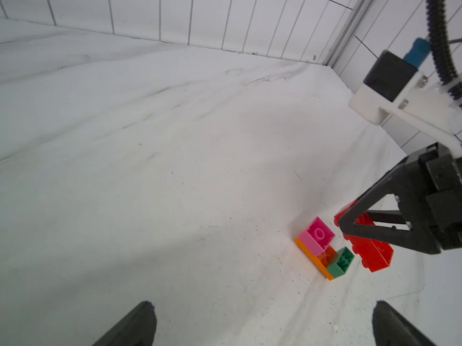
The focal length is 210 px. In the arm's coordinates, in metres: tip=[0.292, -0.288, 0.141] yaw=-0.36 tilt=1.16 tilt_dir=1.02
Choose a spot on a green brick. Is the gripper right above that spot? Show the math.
Green brick: at (341, 262)
Where the gripper would land: (206, 337)
Error right in the image ≈ 0.140 m
Error up in the image ≈ 0.071 m
Image right, in the arm's axes = (cos(yaw), sin(yaw)) = (cos(-0.36), sin(-0.36)) = (0.936, -0.352)
Image up, in the arm's axes = (-sin(yaw), cos(yaw)) = (0.352, 0.936)
Move = error right × image right + error up × image up = 0.140 × (0.936, -0.352) + 0.071 × (0.352, 0.936) = (0.156, 0.017) m
Goal = tip + move = (0.292, -0.288) + (0.156, 0.017) = (0.448, -0.271) m
Length of the move = √(0.156² + 0.017²) = 0.157 m
Lined up (within 0.02 m)? 0.157 ≥ 0.02, so no
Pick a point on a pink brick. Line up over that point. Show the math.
Pink brick: at (315, 233)
Where the gripper would land: (206, 337)
Error right in the image ≈ 0.110 m
Error up in the image ≈ 0.100 m
Image right, in the arm's axes = (cos(yaw), sin(yaw)) = (cos(-0.36), sin(-0.36)) = (0.936, -0.352)
Image up, in the arm's axes = (-sin(yaw), cos(yaw)) = (0.352, 0.936)
Move = error right × image right + error up × image up = 0.110 × (0.936, -0.352) + 0.100 × (0.352, 0.936) = (0.138, 0.055) m
Goal = tip + move = (0.292, -0.288) + (0.138, 0.055) = (0.430, -0.233) m
Length of the move = √(0.138² + 0.055²) = 0.149 m
Lined up before moving (within 0.02 m)? 0.149 ≥ 0.02, so no
